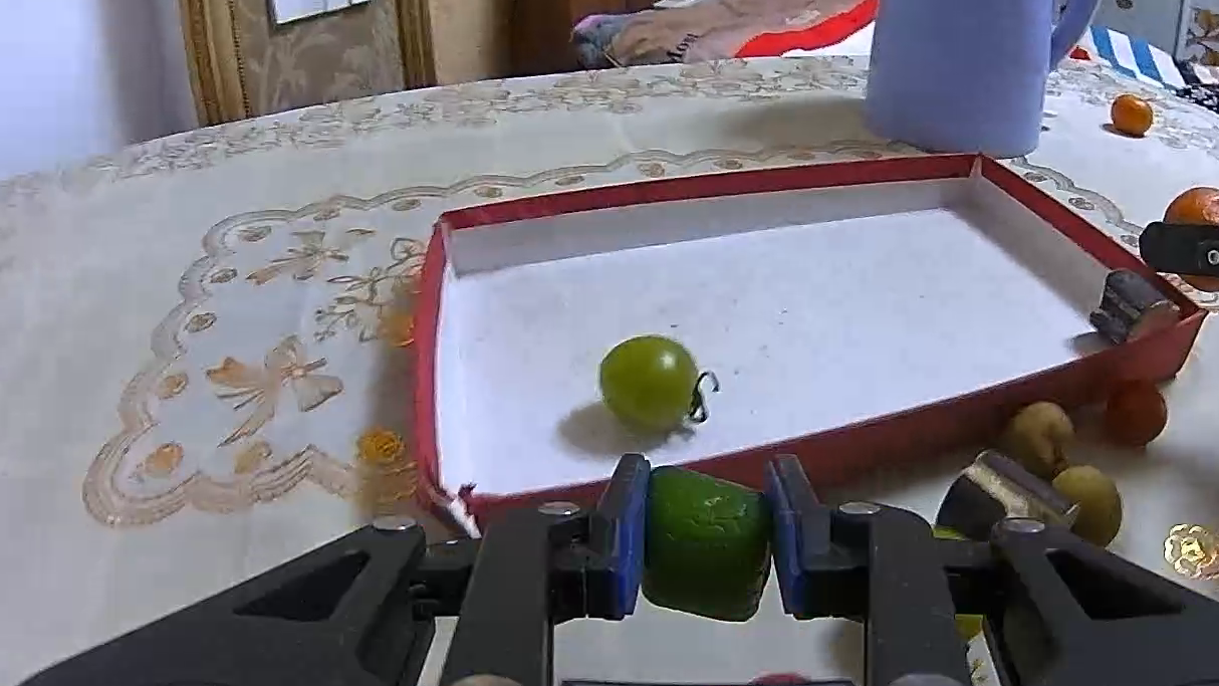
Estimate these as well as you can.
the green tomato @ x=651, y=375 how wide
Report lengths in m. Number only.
0.035
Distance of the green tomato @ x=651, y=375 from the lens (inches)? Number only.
10.2
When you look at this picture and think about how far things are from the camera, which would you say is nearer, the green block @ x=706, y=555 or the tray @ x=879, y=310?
green block
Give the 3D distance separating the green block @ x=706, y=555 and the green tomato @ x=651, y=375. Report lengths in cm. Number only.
13.7
